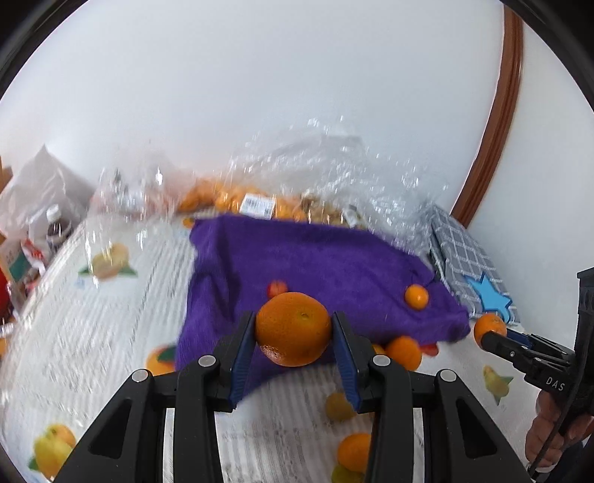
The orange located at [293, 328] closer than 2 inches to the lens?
No
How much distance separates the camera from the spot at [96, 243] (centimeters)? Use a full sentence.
The range from the camera to the spot at [96, 243] is 20.4 centimeters.
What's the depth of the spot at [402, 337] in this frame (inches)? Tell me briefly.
The depth of the spot at [402, 337] is 7.8 inches.
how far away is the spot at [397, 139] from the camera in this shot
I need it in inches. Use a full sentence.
Measured from the camera, the spot at [397, 139] is 19.2 inches away.
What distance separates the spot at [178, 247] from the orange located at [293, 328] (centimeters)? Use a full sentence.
The direct distance between the spot at [178, 247] and the orange located at [293, 328] works out to 24.4 centimeters.
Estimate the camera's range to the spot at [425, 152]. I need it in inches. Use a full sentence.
Looking through the camera, the spot at [425, 152] is about 20.5 inches away.
